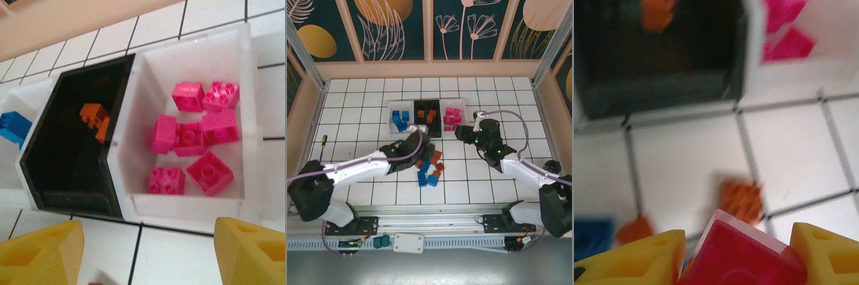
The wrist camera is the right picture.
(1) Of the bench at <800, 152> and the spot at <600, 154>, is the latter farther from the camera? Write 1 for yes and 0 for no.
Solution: 0
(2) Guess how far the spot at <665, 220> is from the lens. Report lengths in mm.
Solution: 198 millimeters
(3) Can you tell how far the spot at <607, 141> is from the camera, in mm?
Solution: 205 millimeters
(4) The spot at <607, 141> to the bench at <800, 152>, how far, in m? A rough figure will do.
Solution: 0.17 meters
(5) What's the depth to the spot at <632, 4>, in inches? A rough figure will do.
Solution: 10 inches
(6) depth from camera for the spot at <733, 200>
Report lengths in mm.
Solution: 195 millimeters
